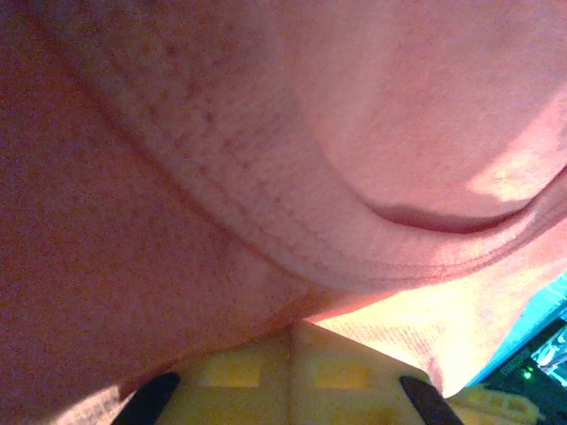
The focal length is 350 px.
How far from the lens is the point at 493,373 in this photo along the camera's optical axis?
13.37 inches

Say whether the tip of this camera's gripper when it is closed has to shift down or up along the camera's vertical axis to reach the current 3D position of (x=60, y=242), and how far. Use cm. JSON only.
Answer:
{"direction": "up", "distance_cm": 3.0}

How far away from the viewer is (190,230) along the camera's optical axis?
6.2cm

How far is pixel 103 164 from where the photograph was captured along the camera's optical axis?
0.05 metres

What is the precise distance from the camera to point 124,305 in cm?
5.9

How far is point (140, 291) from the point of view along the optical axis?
0.06 meters

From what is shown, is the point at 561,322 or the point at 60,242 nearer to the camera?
the point at 60,242

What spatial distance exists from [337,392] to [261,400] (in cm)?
1.3

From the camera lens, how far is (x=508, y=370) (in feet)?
1.12

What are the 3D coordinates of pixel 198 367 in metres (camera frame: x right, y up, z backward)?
(-0.016, -0.030, -0.065)

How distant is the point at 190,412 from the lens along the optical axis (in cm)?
5.6

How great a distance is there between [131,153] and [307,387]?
49mm

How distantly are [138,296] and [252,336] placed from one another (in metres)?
0.03

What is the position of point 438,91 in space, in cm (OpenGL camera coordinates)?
(3.2, 2.5, -7.1)

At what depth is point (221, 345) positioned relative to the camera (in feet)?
0.24

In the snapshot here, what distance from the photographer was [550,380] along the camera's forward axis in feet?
1.10

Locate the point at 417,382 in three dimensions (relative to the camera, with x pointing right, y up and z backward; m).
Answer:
(0.024, -0.030, -0.061)

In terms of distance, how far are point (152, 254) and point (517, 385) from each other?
409mm

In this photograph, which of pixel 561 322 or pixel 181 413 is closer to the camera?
pixel 181 413

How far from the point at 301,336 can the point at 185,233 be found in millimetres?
36

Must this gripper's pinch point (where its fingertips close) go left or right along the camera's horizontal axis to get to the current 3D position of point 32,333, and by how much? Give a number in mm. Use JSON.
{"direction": "left", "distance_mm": 40}

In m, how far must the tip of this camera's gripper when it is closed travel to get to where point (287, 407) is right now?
0.04

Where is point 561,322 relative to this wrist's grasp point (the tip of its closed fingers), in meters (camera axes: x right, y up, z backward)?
(0.300, -0.086, -0.277)
